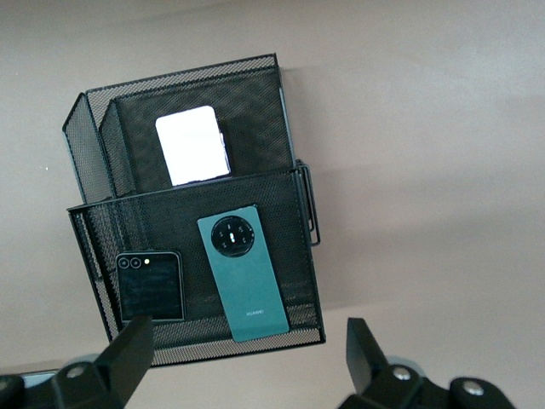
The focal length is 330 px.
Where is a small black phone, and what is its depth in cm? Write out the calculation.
Location: (148, 274)
Opposite edges: (148, 250), (152, 316)
Span in the image = sqrt((152 - 148)**2 + (316 - 250)**2) = 66 px
Actual span ~ 7.9 cm
Depth = focal length * actual span / span in the image = 330 * 7.9 / 66 = 39.5 cm
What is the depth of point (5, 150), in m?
0.490
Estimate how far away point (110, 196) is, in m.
0.420
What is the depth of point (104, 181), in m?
0.413
